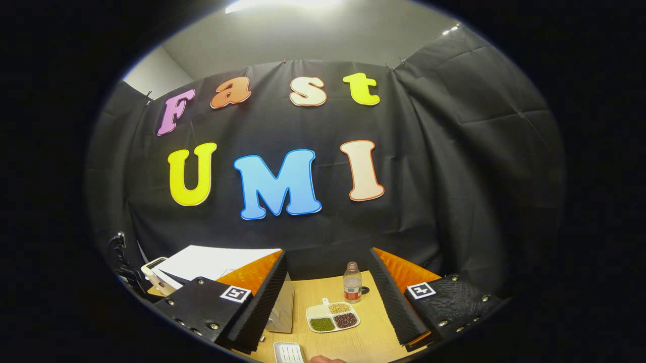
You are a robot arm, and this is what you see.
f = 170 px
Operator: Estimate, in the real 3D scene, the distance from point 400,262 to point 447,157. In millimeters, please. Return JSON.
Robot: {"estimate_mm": 730}
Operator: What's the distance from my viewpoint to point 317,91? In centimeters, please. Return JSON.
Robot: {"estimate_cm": 69.3}
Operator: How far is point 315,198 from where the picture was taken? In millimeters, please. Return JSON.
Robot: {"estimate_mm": 681}
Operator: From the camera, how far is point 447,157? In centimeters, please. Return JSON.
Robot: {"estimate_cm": 57.9}
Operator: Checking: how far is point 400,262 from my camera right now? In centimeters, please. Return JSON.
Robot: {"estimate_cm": 11.1}
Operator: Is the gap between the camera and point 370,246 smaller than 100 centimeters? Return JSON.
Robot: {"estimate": true}
